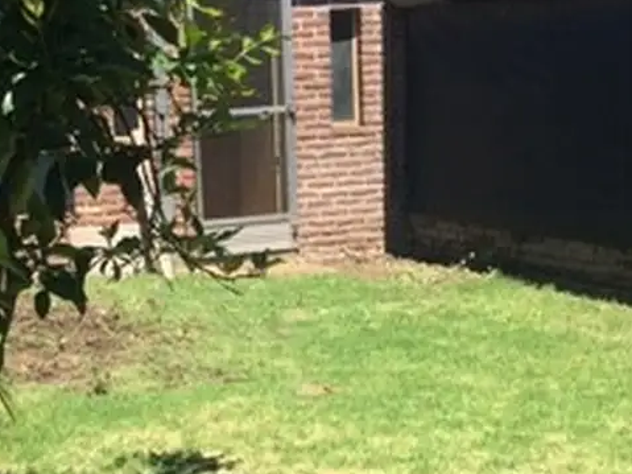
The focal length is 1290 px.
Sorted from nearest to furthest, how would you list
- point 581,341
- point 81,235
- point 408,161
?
point 581,341, point 81,235, point 408,161

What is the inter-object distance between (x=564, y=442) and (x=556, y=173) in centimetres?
465

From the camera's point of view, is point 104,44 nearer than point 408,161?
Yes

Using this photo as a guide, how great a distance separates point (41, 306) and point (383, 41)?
859 centimetres

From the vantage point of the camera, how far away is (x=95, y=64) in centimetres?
270

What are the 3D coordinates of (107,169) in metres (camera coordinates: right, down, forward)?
(-0.48, -0.16, 2.95)

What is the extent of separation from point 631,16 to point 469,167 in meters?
2.18

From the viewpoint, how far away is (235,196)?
11.0 metres

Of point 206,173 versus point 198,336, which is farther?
point 206,173

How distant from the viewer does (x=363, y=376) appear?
22.4 ft

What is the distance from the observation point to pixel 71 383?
6.88 metres

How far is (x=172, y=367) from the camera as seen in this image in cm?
717

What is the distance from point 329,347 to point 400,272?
3087 mm

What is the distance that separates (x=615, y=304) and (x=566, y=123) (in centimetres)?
156

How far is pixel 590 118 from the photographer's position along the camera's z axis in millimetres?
9592

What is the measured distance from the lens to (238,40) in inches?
169

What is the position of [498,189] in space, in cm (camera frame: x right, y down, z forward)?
(146, -39, 1059)

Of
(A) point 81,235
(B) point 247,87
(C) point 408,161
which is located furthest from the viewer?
(C) point 408,161

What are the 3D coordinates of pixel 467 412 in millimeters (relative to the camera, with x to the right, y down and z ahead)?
(689, 803, 6077)

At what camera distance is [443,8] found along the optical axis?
10.9 meters

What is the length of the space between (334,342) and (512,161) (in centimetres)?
328

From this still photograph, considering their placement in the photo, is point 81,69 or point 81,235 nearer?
point 81,69

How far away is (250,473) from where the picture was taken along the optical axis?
17.2 feet
